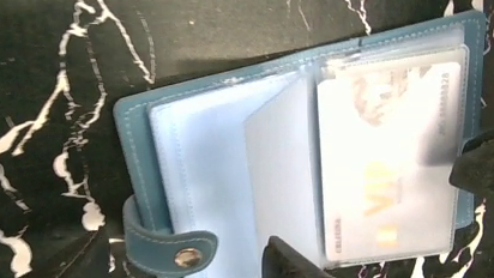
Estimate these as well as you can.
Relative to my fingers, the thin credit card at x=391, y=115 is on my right.
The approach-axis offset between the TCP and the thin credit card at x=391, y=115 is 0.061 metres.
